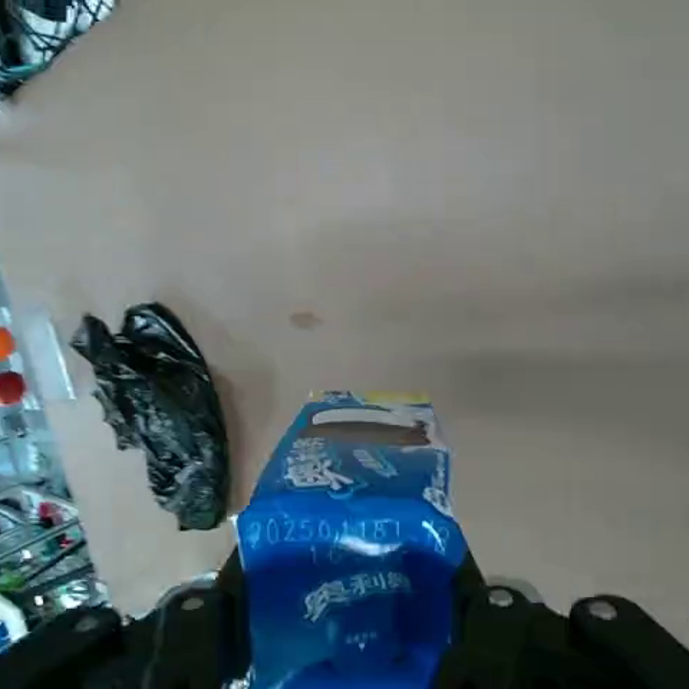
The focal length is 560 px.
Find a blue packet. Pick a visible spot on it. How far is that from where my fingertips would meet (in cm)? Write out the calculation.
Where the fingertips would meet: pixel (359, 541), depth ≈ 15.6 cm
Blue packet: pixel (353, 546), depth ≈ 12.3 cm
Forward = object depth - fingertip depth = 12.3 - 15.6 = -3.3 cm
Right of the fingertips ≈ 0.1 cm
Down from the fingertips ≈ -1.0 cm
Straight-line distance = √(forward² + right² + down²) = √((-3.3)² + 0.1² + (-1.0)²) = 3.4 cm
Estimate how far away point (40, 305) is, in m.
1.215
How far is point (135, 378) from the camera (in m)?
0.852
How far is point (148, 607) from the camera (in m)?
1.304
